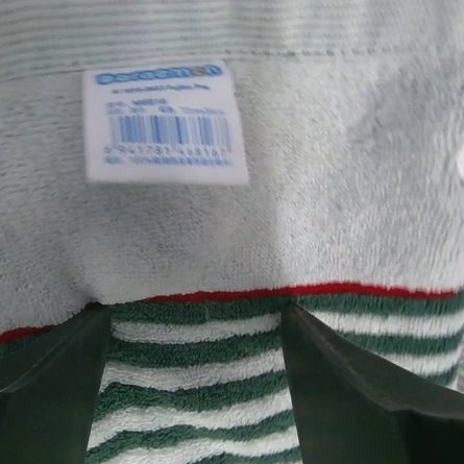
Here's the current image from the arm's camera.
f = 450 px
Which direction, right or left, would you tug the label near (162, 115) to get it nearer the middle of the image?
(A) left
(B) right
(B)
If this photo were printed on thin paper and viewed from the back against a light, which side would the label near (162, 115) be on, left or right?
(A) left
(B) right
(B)
